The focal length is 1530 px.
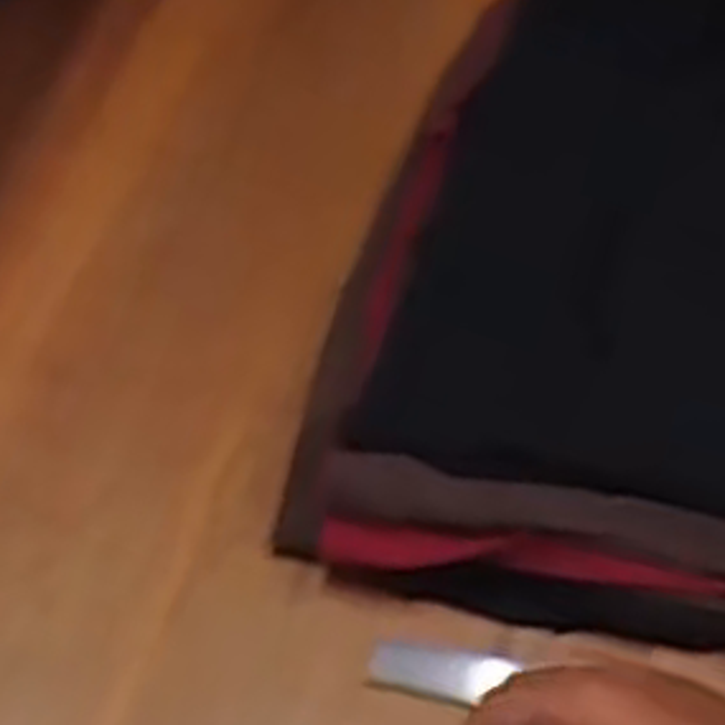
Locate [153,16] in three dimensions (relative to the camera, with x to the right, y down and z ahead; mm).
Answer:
(-152, -253, 1117)

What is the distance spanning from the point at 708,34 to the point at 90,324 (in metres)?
0.435

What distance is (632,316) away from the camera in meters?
0.873

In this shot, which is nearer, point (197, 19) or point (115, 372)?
point (115, 372)

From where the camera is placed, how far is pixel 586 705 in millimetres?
564

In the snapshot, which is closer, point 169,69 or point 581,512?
point 581,512

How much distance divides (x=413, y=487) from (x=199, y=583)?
138mm

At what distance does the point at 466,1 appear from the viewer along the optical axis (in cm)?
113.1

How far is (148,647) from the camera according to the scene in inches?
31.76

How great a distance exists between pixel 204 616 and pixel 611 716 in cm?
31.6

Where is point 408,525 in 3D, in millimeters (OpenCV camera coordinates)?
(23, 83, 782)

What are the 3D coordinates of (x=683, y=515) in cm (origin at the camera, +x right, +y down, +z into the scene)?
(16.3, 7.7, 77.4)

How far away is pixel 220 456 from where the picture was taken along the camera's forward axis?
0.899 metres

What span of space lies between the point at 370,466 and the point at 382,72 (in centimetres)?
39.8

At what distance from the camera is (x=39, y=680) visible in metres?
0.798

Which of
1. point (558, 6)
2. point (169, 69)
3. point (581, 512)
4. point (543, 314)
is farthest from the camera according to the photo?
point (169, 69)

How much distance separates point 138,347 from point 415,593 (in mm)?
251

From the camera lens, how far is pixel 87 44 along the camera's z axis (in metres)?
1.091

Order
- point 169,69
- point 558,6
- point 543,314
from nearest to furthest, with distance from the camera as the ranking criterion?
point 543,314, point 558,6, point 169,69

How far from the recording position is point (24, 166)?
41.28 inches

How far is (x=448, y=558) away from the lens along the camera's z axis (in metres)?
0.789

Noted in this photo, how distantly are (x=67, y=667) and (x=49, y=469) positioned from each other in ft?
0.402
